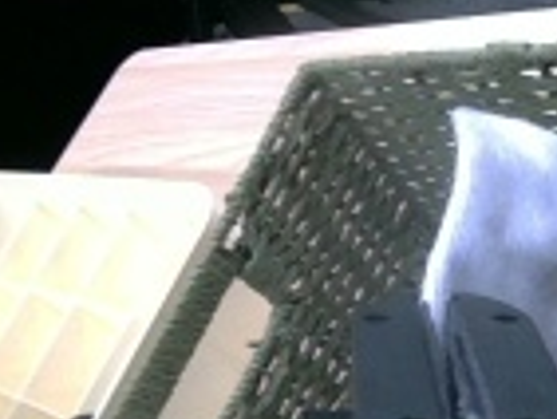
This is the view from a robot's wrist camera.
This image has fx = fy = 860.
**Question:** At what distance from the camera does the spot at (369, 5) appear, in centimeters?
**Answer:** 161.8

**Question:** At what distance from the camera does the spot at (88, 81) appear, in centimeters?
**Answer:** 162.7

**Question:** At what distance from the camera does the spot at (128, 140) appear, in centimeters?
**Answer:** 68.8

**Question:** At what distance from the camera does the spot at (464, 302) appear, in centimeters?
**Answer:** 11.7

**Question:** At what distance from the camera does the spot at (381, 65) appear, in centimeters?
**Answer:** 33.8

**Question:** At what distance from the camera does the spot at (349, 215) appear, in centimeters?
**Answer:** 38.6

